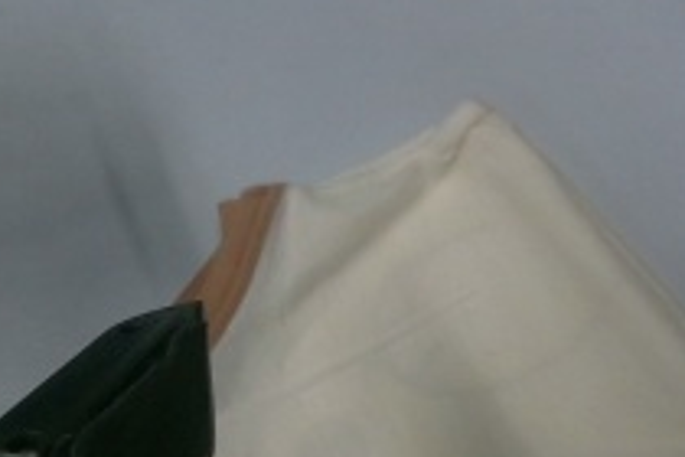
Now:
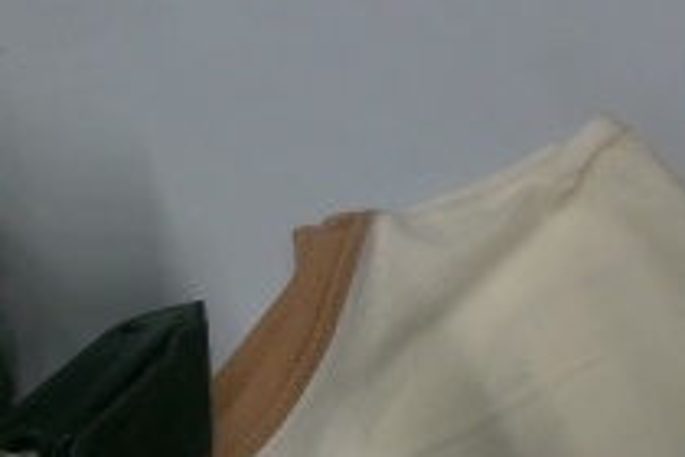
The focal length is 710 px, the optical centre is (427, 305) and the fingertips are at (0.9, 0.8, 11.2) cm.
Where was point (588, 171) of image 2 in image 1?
[462, 146]
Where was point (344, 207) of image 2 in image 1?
[256, 180]
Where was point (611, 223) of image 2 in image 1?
[482, 186]
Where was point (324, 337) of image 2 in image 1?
[243, 284]
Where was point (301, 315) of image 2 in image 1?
[223, 267]
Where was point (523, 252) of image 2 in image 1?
[410, 212]
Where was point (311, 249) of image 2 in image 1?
[231, 217]
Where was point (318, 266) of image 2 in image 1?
[236, 229]
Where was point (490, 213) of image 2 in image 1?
[384, 183]
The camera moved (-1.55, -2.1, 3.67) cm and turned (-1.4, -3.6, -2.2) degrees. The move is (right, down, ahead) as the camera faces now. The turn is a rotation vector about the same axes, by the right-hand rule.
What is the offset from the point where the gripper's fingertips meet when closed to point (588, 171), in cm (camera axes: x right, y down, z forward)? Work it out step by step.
Same point in image 1: (462, 146)
Lens distortion: small
Corrected for the turn = (462, 146) rotated by (1.4, 3.6, 2.2) degrees = (514, 129)
Parallax in x = 514 − 588 = -74 px
Pixels from centre = 514 − 427 = 87 px
Depth = (focal length × move right − pixels from centre × move ahead) ÷ parallax = (710 × (-1.55) − 87 × 3.67) ÷ (-74) = (-1100.5 − 319.29) ÷ (-74) = -1419.79 ÷ (-74) = 19.2 cm
Right of the camera = (x − centre x) × depth ÷ focal length = (588 − 427) × 19.2 ÷ 710 = 4.4 cm
Down from the camera = (y − centre y) × depth ÷ focal length = (171 − 305) × 19.2 ÷ 710 = -3.6 cm
Offset = (right, down, depth) − fingertips = (4.4, -3.6, 19.2) − (0.9, 0.8, 11.2) = (3.5, -4.4, 8.0) cm
If I closed now, would that point be between the fingertips? no
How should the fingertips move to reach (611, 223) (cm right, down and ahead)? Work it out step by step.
Same point in image 1: (482, 186)
Lens distortion: small
Corrected for the turn = (482, 186) rotated by (1.4, 3.6, 2.2) degrees = (532, 170)
Parallax in x = 532 − 611 = -79 px
Pixels from centre = 532 − 427 = 105 px
Depth = (focal length × move right − pixels from centre × move ahead) ÷ parallax = (710 × (-1.55) − 105 × 3.67) ÷ (-79) = (-1100.5 − 385.35) ÷ (-79) = -1485.85 ÷ (-79) = 18.8 cm
Right of the camera = (x − centre x) × depth ÷ focal length = (611 − 427) × 18.8 ÷ 710 = 4.9 cm
Down from the camera = (y − centre y) × depth ÷ focal length = (223 − 305) × 18.8 ÷ 710 = -2.2 cm
Offset = (right, down, depth) − fingertips = (4.9, -2.2, 18.8) − (0.9, 0.8, 11.2) = (4.0, -3.0, 7.6) cm
If I closed now, would that point be between the fingertips? no
